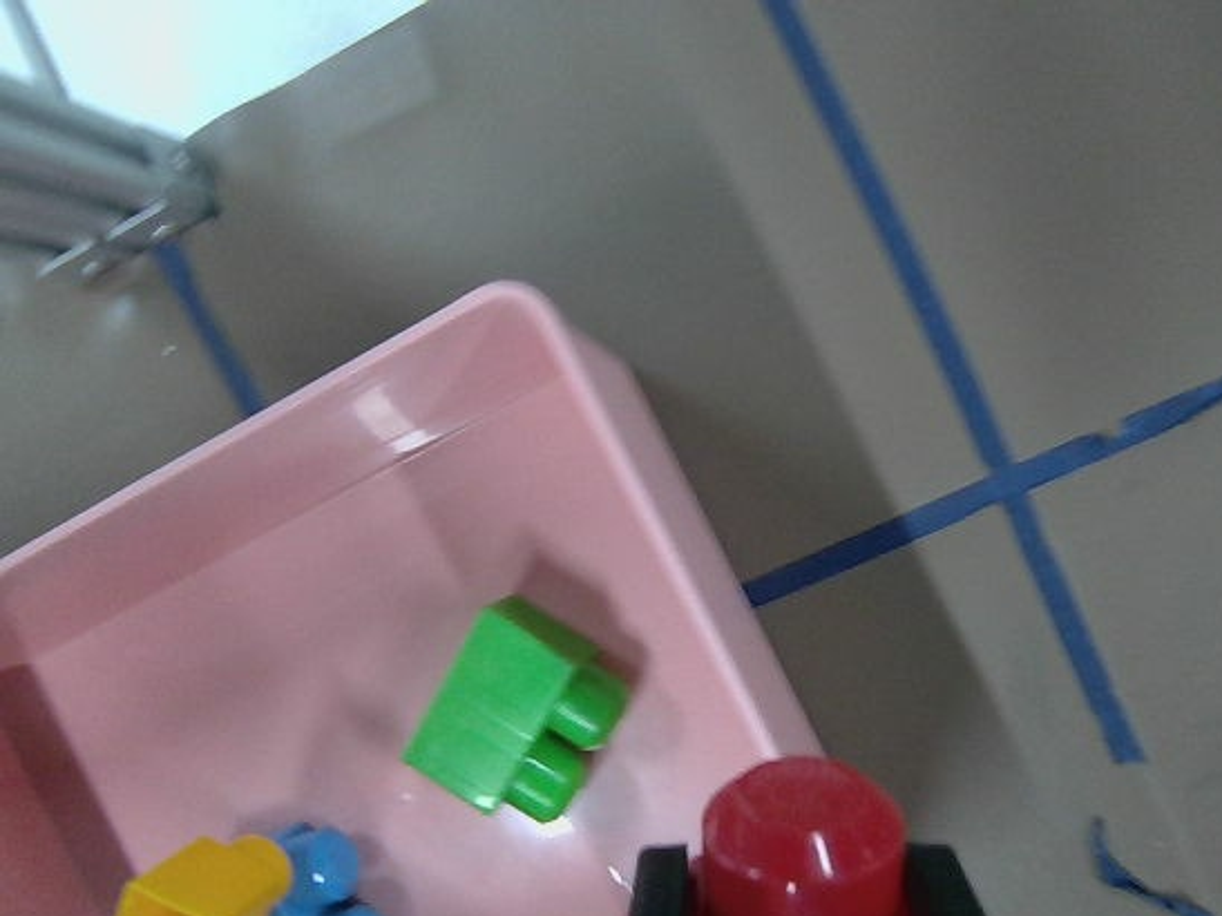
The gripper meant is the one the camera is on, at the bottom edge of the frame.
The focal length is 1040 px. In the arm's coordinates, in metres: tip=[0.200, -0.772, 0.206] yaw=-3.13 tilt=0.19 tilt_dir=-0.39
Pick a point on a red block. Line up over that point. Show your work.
Red block: pixel (807, 885)
Going straight down, the gripper lands at: (795, 910)
Gap right in the picture ≈ 0.005 m
Gap up in the picture ≈ 0.015 m
Picture right, in the arm's axes = (cos(yaw), sin(yaw)) = (cos(-3.13), sin(-3.13)) = (-1.000, -0.012)
Picture up, in the arm's axes = (-sin(yaw), cos(yaw)) = (0.012, -1.000)
Move = gap right × picture right + gap up × picture up = 0.005 × (-1.000, -0.012) + 0.015 × (0.012, -1.000) = (-0.005, -0.015) m
New position = tip + move = (0.200, -0.772) + (-0.005, -0.015) = (0.195, -0.787) m
Length of the move = √((-0.005)² + (-0.015)²) = 0.016 m
Already lined up (within 0.02 m)? 0.016 < 0.02, so yes
